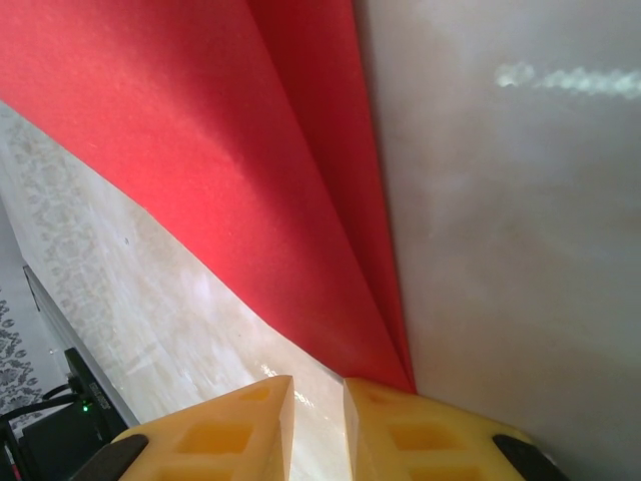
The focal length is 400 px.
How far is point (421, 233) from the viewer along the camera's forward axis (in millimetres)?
65

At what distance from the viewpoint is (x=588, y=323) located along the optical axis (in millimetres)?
51

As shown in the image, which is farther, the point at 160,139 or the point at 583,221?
the point at 160,139

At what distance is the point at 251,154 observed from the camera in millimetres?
76

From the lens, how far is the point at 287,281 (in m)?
0.089

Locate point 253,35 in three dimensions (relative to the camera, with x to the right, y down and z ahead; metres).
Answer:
(-0.011, -0.036, 0.067)

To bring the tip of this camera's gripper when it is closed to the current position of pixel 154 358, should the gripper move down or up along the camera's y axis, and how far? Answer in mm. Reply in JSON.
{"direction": "down", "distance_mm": 26}

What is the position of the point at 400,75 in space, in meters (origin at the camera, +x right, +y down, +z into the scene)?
(0.012, -0.026, 0.059)

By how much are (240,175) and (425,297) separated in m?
0.043

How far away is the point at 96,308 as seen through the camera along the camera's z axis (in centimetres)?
28.0

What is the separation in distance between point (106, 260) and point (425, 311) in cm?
20.2

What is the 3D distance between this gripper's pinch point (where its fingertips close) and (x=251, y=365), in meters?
0.041

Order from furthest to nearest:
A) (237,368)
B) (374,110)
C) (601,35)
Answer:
(237,368) > (374,110) > (601,35)

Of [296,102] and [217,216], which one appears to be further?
[217,216]

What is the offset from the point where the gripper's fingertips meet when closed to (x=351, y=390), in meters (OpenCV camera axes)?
(0.006, -0.005, -0.011)

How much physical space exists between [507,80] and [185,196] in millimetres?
74

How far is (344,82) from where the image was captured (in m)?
0.064

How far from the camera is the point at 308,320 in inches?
3.58

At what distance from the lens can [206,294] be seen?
0.442ft

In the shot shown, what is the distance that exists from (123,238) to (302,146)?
143mm

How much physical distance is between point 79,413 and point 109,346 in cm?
11.9

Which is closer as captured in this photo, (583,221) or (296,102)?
(583,221)

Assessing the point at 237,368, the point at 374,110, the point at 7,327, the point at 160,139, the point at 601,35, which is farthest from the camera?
the point at 7,327

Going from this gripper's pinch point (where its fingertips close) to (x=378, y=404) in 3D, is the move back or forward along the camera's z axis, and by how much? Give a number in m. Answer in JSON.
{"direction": "back", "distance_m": 0.019}

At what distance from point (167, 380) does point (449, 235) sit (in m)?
0.191

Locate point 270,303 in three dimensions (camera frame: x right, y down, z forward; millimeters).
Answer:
(-12, 14, 96)

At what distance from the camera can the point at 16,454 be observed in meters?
0.315
